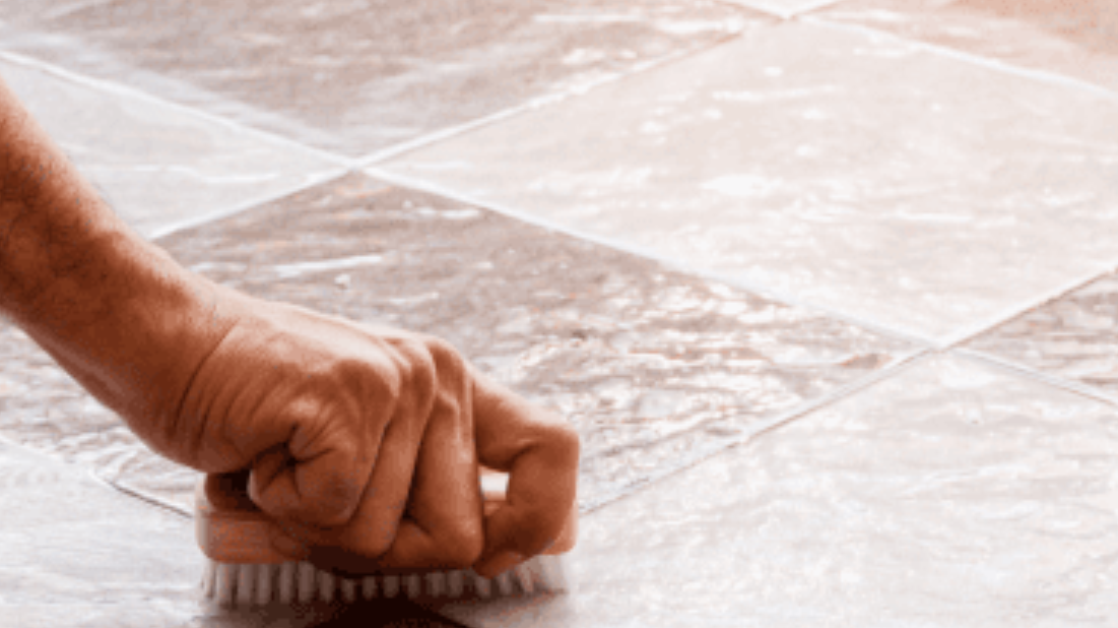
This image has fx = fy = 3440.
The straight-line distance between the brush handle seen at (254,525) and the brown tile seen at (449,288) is 0.9 feet.
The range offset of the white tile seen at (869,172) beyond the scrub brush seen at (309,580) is 1.3 feet.
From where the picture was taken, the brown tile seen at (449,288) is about 4.9 feet away.
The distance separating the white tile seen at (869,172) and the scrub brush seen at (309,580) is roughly 1.6 feet.
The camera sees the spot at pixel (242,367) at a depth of 4.0 feet.
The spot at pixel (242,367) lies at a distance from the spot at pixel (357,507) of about 0.2 feet.
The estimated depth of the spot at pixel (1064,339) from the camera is 4.8 feet.
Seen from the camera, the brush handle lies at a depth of 4.1 feet.
